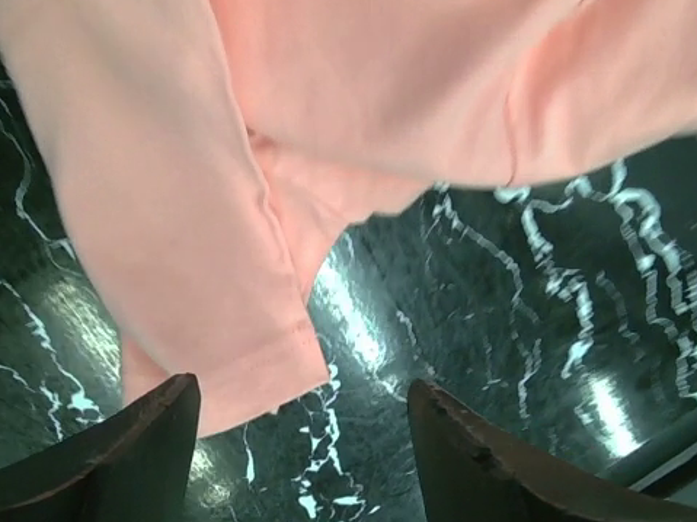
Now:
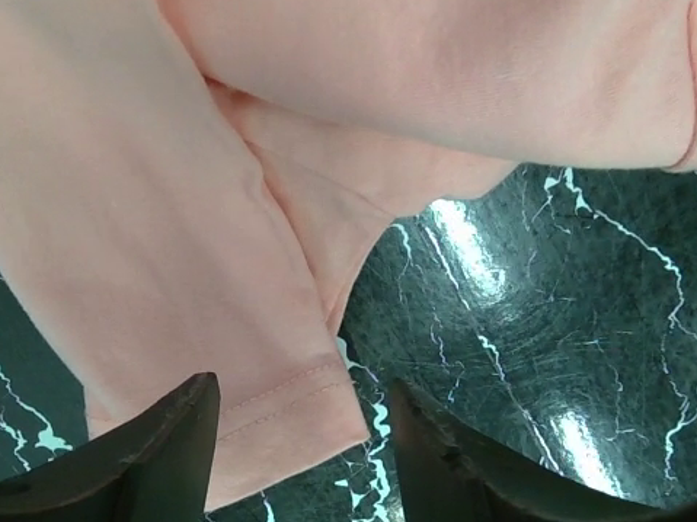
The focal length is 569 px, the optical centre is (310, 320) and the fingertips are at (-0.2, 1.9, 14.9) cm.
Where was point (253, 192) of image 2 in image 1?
[262, 206]
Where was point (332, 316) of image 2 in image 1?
[304, 293]
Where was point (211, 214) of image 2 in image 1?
[233, 219]
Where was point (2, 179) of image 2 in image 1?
[93, 193]
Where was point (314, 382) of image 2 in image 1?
[294, 339]
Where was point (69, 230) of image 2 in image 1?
[134, 230]
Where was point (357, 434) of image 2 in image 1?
[322, 376]
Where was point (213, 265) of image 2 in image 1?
[230, 254]
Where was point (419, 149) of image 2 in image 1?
[366, 178]
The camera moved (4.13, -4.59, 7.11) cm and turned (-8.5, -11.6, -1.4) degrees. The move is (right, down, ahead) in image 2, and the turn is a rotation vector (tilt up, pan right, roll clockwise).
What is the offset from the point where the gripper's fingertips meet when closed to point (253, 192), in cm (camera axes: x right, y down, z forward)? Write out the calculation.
Same point in image 1: (262, 206)
Lens distortion: small
Without the rotation = (262, 206) rotated by (8.5, 11.6, 1.4) degrees = (382, 114)
Parallax in x = 382 − 253 = 129 px
Pixels from centre = 382 − 310 = 72 px
Depth = (focal length × move right − pixels from centre × move ahead) ÷ parallax = (569 × 4.13 − 72 × 7.11) ÷ 129 = (2349.97 − 511.92) ÷ 129 = 1838.05 ÷ 129 = 14.2 cm
Right of the camera = (x − centre x) × depth ÷ focal length = (253 − 310) × 14.2 ÷ 569 = -1.4 cm
Down from the camera = (y − centre y) × depth ÷ focal length = (192 − 320) × 14.2 ÷ 569 = -3.2 cm
Offset = (right, down, depth) − fingertips = (-1.4, -3.2, 14.2) − (-0.2, 1.9, 14.9) = (-1.2, -5.1, -0.7) cm
Between the fingers? no
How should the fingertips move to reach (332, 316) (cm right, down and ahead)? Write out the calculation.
Same point in image 1: (304, 293)
Lens distortion: small
Without the rotation = (304, 293) rotated by (8.5, 11.6, 1.4) degrees = (424, 207)
Parallax in y = 207 − 316 = -109 px
Pixels from centre = 207 − 320 = -113 px
Depth = (focal length × move down − pixels from centre × move ahead) ÷ parallax = (569 × (-4.59) − (-113) × 7.11) ÷ (-109) = (-2611.71 − (-803.43)) ÷ (-109) = -1808.28 ÷ (-109) = 16.6 cm
Right of the camera = (x − centre x) × depth ÷ focal length = (332 − 310) × 16.6 ÷ 569 = 0.6 cm
Down from the camera = (y − centre y) × depth ÷ focal length = (316 − 320) × 16.6 ÷ 569 = -0.1 cm
Offset = (right, down, depth) − fingertips = (0.6, -0.1, 16.6) − (-0.2, 1.9, 14.9) = (0.8, -2.0, 1.7) cm
Between the fingers? no
